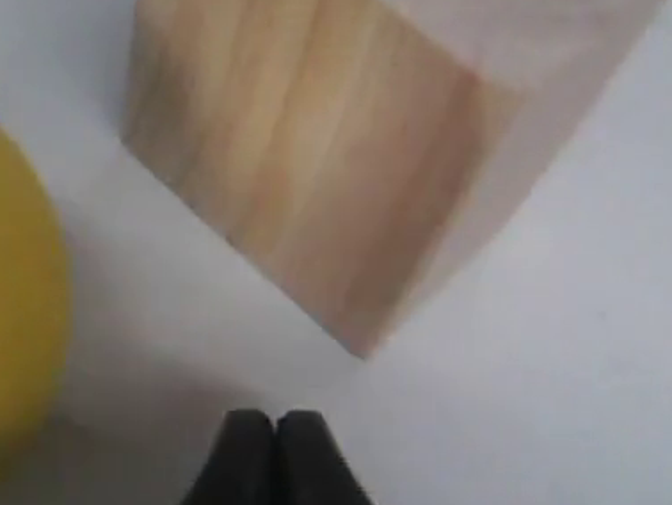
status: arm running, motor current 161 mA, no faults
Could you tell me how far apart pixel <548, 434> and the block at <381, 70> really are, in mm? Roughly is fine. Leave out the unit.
75
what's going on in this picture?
a dark gripper is pointed toward a wooden block on a pale surface, with a rounded yellow object at the left edge.
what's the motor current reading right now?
161 mA
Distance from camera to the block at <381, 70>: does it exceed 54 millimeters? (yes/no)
yes
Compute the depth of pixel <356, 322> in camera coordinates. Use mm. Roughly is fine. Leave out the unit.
141
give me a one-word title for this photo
gripper
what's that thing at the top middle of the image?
a wooden block
